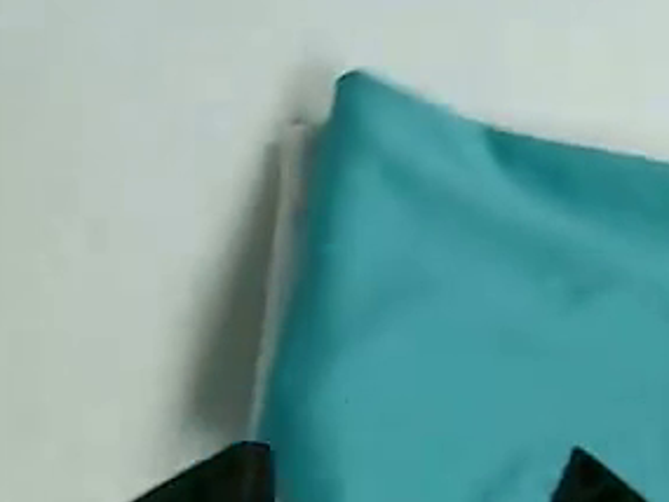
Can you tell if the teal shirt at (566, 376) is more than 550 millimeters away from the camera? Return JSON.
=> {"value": false}
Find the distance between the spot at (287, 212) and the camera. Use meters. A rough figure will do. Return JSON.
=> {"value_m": 0.33}
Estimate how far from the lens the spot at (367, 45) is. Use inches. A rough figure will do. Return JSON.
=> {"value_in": 14}
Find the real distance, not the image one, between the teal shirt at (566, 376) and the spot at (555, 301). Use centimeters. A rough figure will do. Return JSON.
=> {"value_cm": 2}
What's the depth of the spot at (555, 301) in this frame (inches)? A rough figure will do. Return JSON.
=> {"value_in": 12}
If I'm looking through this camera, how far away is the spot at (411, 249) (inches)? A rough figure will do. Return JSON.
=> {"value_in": 12}
